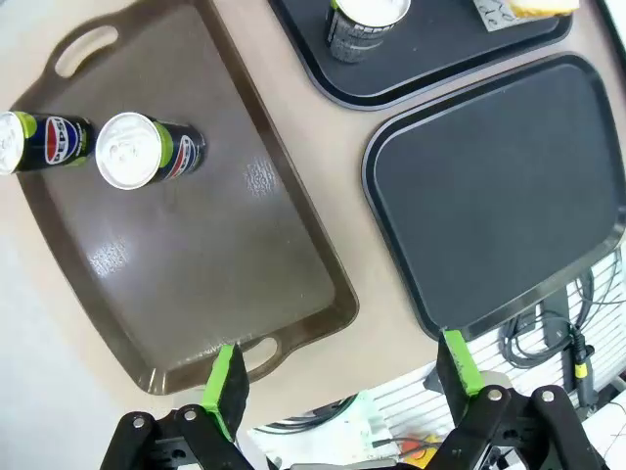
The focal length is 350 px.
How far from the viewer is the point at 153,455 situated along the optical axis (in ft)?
0.32

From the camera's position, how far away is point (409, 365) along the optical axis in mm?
413

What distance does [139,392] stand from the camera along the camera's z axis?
15.49 inches

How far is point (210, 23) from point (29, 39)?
209 mm

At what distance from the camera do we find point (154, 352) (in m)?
0.37

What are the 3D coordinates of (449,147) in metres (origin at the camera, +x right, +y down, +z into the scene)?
(0.147, -0.098, 0.336)

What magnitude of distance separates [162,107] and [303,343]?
11.08 inches

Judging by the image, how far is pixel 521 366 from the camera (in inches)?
21.05

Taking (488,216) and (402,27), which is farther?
(488,216)

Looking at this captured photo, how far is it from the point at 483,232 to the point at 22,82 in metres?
0.54

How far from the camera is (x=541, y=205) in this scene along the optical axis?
370 millimetres

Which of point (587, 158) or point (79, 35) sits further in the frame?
point (587, 158)

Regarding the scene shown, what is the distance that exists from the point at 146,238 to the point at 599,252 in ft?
1.86

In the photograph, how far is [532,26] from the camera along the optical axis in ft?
1.00

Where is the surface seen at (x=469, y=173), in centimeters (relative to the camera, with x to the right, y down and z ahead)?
(17.3, -7.3, 34.7)

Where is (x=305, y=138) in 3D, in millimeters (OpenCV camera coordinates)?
(-1, -98, 326)

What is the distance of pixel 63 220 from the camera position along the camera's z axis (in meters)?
0.32

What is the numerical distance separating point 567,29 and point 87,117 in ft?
1.87

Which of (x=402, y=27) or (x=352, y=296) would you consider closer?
(x=402, y=27)

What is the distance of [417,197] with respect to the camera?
1.139 feet

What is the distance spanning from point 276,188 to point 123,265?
0.585 feet
